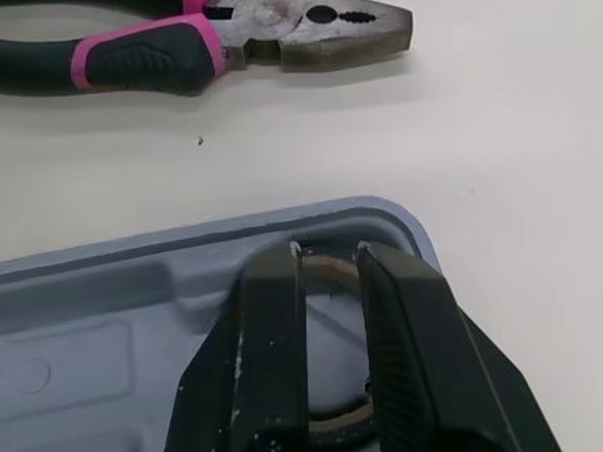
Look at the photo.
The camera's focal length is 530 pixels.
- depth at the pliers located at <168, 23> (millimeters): 147
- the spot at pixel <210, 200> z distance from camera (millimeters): 139
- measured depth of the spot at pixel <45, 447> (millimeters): 107
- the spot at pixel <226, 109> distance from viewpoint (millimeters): 152
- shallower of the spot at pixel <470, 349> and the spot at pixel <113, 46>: spot at pixel <470, 349>
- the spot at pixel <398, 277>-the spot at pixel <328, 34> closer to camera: spot at pixel <398, 277>
